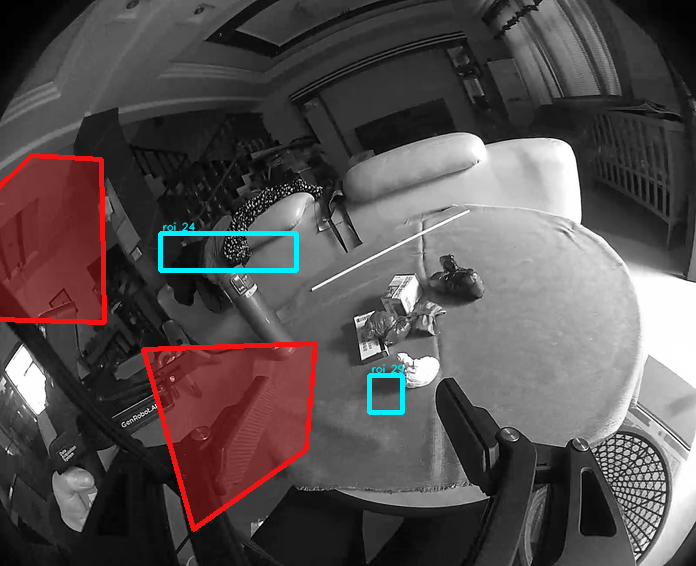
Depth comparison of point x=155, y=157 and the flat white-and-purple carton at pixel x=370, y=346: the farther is point x=155, y=157.
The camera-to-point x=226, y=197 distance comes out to 3.028 m.
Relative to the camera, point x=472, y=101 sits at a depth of 3.174 m.
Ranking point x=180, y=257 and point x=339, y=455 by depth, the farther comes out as point x=180, y=257.
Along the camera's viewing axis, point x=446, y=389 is 0.101 m out.
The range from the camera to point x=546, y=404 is 0.247 m.
